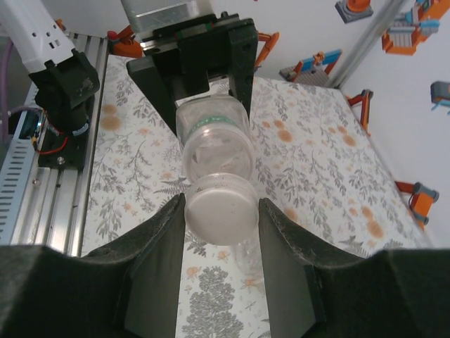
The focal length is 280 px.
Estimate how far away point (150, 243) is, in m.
0.084
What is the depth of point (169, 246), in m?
0.099
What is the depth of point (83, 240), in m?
0.420
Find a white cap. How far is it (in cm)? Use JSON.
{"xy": [219, 212], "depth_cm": 13.9}
